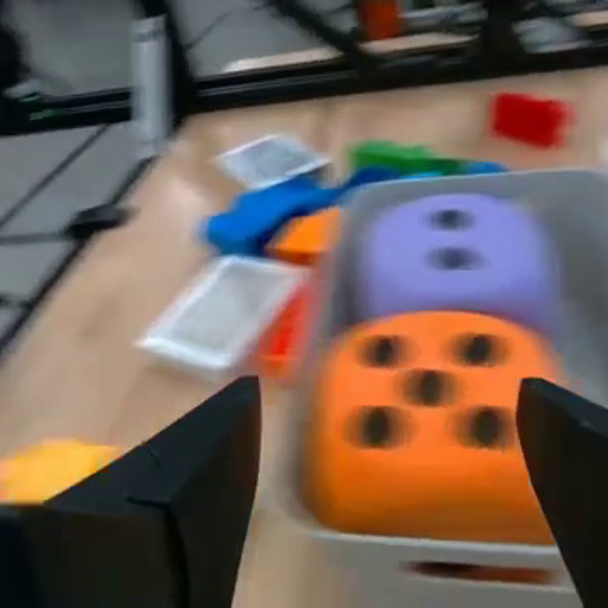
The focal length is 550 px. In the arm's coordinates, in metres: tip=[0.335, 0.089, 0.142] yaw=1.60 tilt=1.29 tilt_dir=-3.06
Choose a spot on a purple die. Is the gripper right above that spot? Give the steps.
Purple die: at (461, 252)
Going straight down, the gripper lands at: (422, 541)
Gap right in the picture ≈ 0.031 m
Gap up in the picture ≈ 0.118 m
Picture right, in the arm's axes = (cos(yaw), sin(yaw)) = (cos(1.60), sin(1.60)) = (-0.029, 1.000)
Picture up, in the arm's axes = (-sin(yaw), cos(yaw)) = (-1.000, -0.029)
Move = gap right × picture right + gap up × picture up = 0.031 × (-0.029, 1.000) + 0.118 × (-1.000, -0.029) = (-0.119, 0.028) m
New position = tip + move = (0.335, 0.089) + (-0.119, 0.028) = (0.216, 0.117) m
Length of the move = √((-0.119)² + 0.028²) = 0.122 m
Lined up (within 0.02 m)? 0.122 ≥ 0.02, so no
